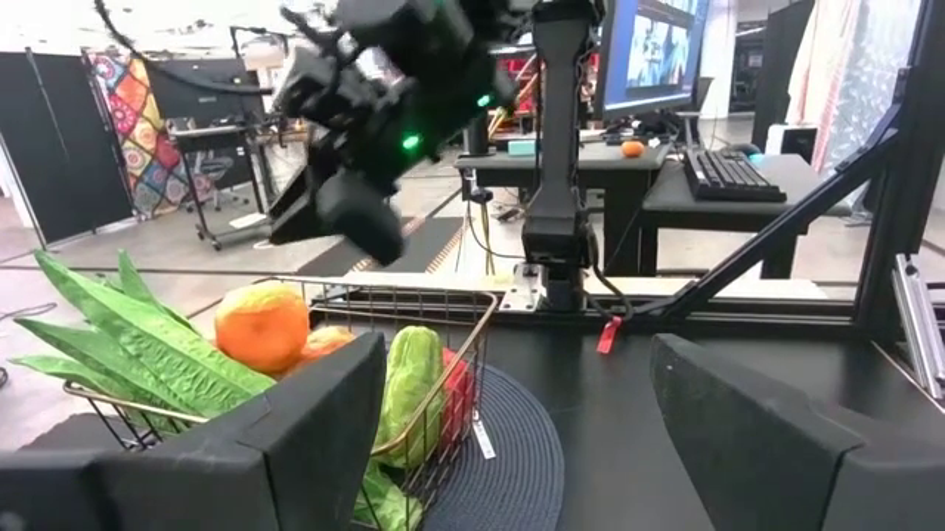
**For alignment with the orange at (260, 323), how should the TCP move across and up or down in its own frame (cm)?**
It's 18 cm left and 12 cm down in the gripper's frame.

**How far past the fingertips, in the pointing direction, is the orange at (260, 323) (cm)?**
Close to 25 cm.

